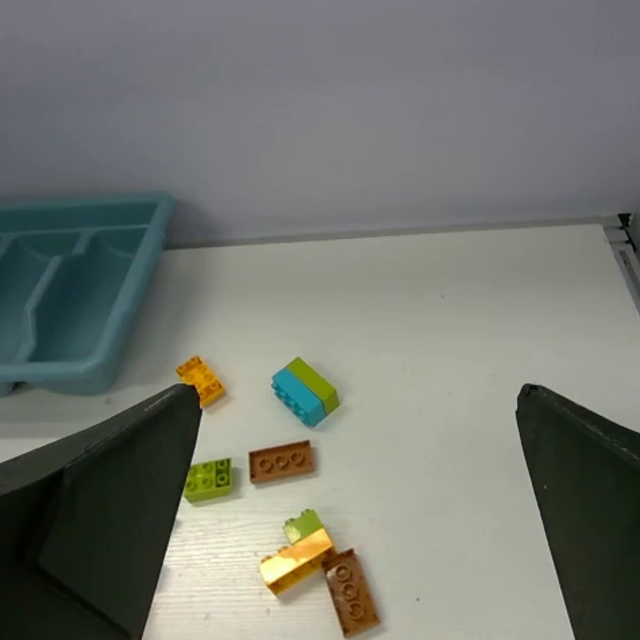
Camera-to-lime green brick at (300, 370) range?
a) 90.0 centimetres b) 36.2 centimetres c) 23.0 centimetres d) 57.1 centimetres
Answer:
d
do i go right to grab the lime green brick at (300, 370)?
a) Yes b) No
Answer:
b
